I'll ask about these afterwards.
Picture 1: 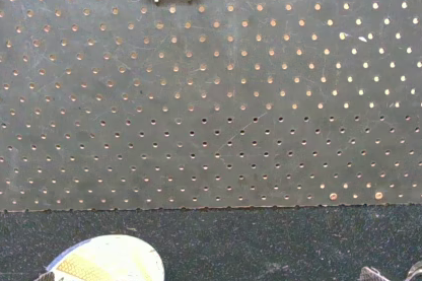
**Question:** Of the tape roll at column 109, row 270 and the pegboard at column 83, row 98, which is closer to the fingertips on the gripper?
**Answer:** The tape roll.

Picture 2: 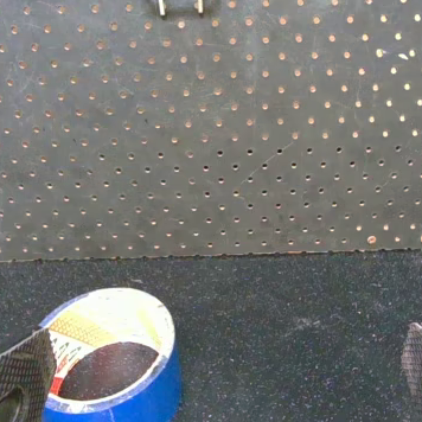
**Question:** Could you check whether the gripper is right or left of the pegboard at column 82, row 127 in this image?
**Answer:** Right.

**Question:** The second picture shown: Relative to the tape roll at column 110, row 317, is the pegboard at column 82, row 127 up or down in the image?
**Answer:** Up.

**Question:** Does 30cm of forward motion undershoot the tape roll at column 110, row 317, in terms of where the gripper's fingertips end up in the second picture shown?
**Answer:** No.

